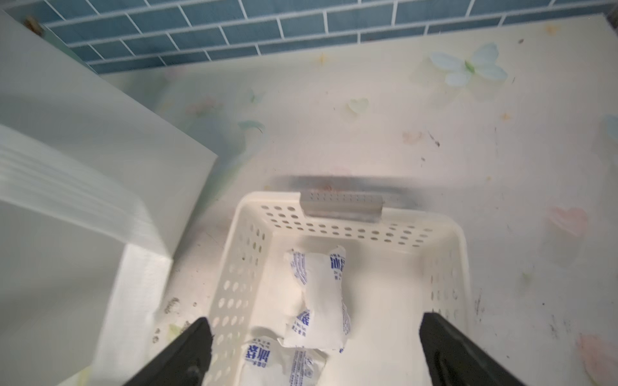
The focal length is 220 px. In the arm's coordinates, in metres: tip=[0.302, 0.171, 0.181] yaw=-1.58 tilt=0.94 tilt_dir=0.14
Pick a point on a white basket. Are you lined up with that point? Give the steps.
White basket: at (406, 276)
Spot straight below the gripper: (340, 320)
Offset right in the image ≈ 0.079 m
Offset up in the image ≈ 0.044 m
Image right, in the arm's axes = (cos(yaw), sin(yaw)) = (cos(-1.58), sin(-1.58)) = (-0.009, -1.000)
Image up, in the arm's axes = (-sin(yaw), cos(yaw)) = (1.000, -0.009)
Move = offset right * image right + offset up * image up = 0.079 * (-0.009, -1.000) + 0.044 * (1.000, -0.009) = (0.043, -0.079) m
Target = tip + move = (0.302, 0.171) + (0.043, -0.079) = (0.345, 0.092) m
Length of the move = sqrt(0.043^2 + (-0.079)^2) = 0.090 m
Lined up (within 0.02 m)? 0.090 >= 0.02, so no
